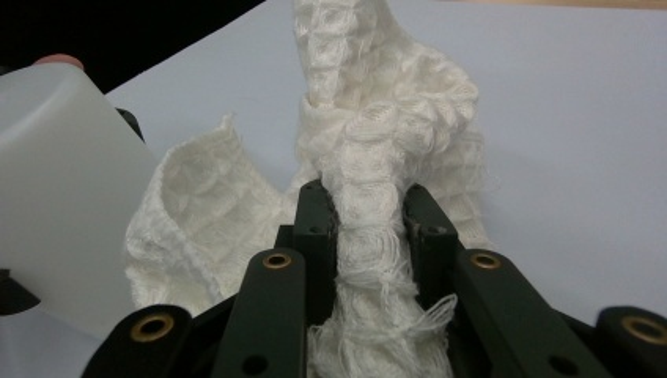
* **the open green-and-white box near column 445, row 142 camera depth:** Open green-and-white box not found
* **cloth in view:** Yes
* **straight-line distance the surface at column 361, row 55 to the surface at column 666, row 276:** 16.1 centimetres
